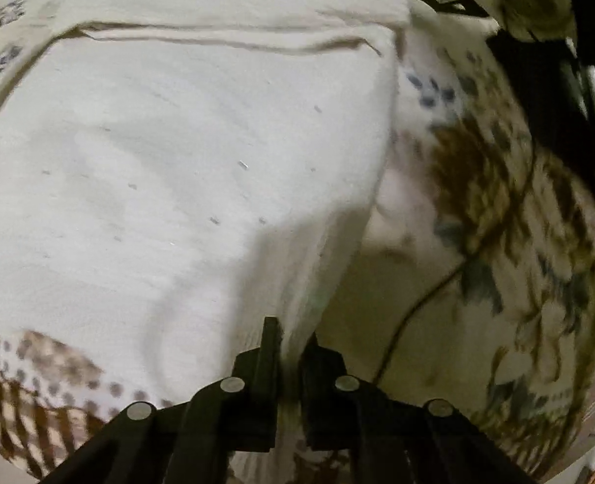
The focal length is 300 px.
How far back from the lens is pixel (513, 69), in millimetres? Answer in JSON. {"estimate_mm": 333}
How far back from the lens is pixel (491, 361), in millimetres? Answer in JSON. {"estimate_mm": 226}
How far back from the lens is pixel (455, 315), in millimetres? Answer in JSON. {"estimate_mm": 229}
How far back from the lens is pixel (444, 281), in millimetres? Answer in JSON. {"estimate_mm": 233}
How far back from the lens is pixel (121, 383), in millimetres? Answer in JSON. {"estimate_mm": 153}
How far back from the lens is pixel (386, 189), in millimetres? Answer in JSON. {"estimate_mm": 239}
